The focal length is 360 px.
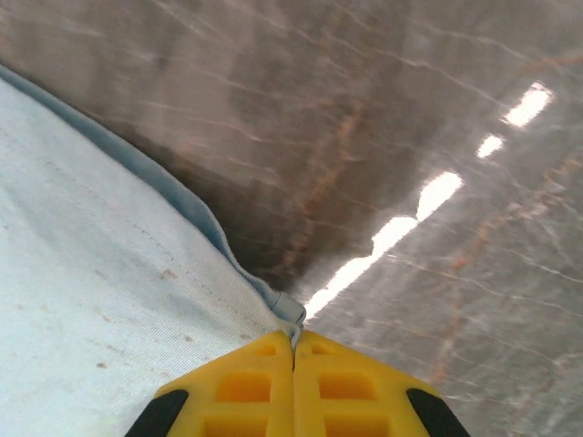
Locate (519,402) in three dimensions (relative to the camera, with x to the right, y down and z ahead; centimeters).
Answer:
(8.0, 6.7, 12.5)

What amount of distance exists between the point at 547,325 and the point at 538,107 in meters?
0.069

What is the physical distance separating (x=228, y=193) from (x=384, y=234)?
4.6 centimetres

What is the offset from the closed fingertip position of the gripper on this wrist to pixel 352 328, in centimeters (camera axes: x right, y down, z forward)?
(1.9, 0.2, 2.5)

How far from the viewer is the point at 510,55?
0.077 metres

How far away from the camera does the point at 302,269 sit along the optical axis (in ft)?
0.360

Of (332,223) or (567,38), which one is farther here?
(332,223)

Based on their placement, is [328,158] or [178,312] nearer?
[328,158]

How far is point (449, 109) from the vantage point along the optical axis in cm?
8.4

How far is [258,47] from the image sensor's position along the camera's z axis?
3.24 inches

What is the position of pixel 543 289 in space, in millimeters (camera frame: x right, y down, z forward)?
(73, 22, 103)

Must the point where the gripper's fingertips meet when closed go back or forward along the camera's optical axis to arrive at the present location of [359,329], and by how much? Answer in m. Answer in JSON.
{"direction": "forward", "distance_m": 0.025}

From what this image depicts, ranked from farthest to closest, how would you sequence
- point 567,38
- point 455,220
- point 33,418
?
point 33,418 > point 455,220 > point 567,38

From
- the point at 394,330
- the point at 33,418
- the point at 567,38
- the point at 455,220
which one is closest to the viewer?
the point at 567,38

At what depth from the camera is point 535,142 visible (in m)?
0.085

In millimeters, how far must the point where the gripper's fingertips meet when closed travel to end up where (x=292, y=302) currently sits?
18

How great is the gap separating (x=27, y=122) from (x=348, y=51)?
0.279ft

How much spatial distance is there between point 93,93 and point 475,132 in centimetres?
9.7

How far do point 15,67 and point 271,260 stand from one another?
8.5 cm

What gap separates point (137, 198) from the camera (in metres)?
0.099

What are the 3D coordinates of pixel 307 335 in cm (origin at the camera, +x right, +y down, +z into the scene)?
(0.3, 2.9, 8.6)

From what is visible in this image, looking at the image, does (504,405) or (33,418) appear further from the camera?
(33,418)

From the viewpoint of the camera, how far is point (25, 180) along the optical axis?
100 mm

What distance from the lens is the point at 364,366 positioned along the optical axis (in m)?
0.071

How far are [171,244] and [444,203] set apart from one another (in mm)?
77

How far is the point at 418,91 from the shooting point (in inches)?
3.26

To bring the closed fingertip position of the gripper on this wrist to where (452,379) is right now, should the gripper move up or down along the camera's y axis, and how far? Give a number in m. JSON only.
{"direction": "down", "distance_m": 0.022}
